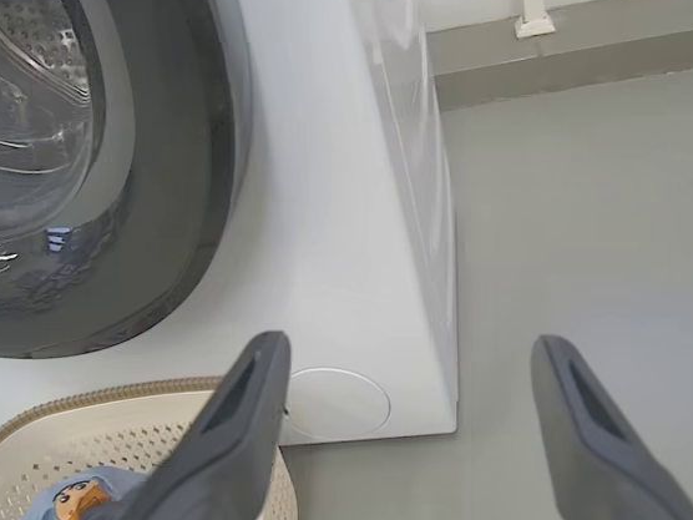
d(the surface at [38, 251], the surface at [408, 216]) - 26 cm
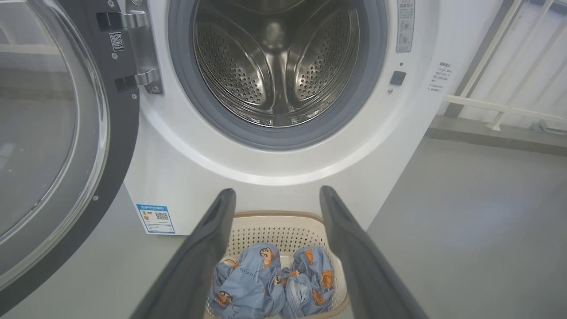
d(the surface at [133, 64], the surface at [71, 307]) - 48 cm
